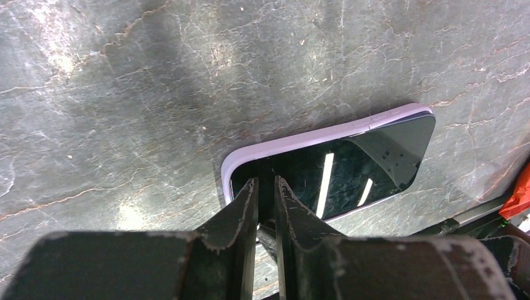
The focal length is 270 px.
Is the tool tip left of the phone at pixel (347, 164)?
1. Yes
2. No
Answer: 1
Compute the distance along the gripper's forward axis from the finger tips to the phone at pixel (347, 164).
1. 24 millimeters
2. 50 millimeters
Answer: 1
